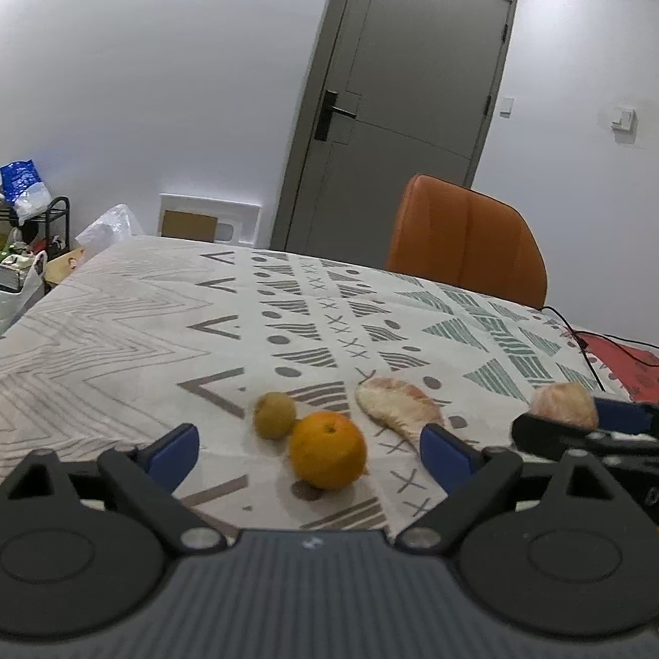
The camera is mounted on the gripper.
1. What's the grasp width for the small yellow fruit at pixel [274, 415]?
0.9 inches
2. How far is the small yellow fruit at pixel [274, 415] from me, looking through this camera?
8.1 inches
